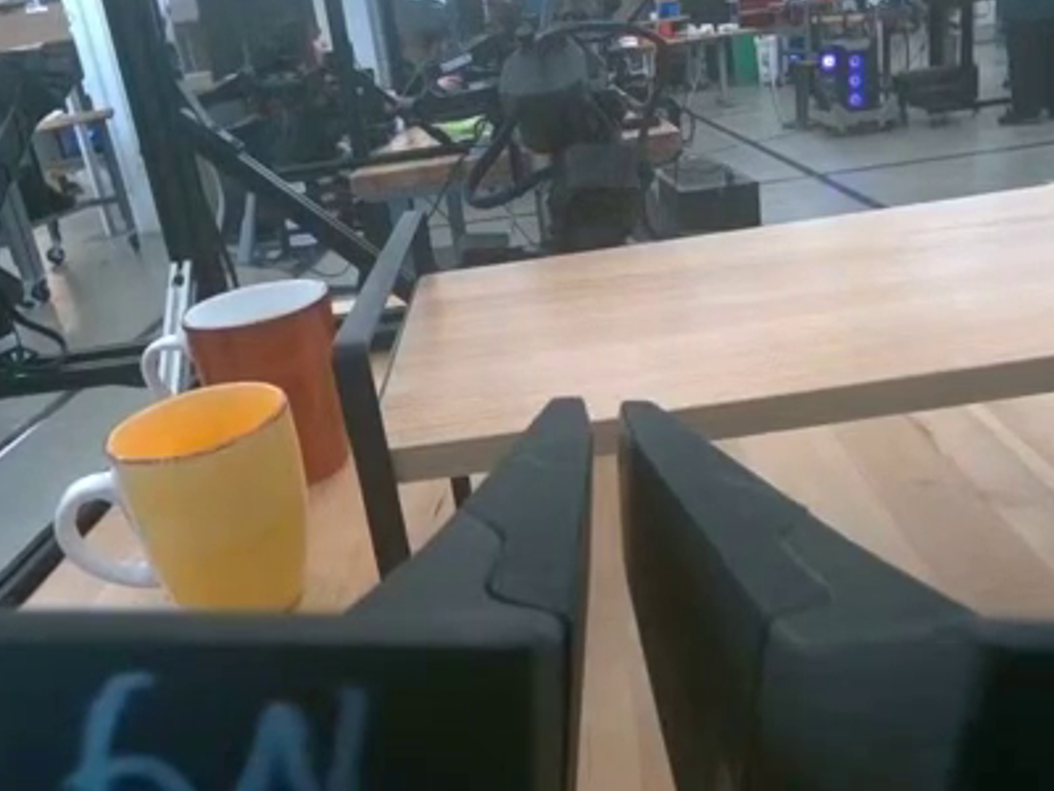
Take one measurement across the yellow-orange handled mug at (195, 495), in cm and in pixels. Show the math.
True size ≈ 11.4 cm
Endpoints: (64, 495), (304, 495)
Size in the image = 304 − 64 = 240 px
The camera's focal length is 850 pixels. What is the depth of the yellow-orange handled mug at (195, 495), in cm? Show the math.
Distance from the camera = focal length × true size ÷ size in the image = 850 × 11.4 ÷ 240 = 40.4 cm
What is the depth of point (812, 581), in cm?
6.4
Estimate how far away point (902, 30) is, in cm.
409.0
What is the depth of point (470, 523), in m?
0.072
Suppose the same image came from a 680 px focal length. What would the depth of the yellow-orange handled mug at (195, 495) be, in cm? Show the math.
Distance from the camera = focal length × true size ÷ size in the image = 680 × 11.4 ÷ 240 = 32.3 cm
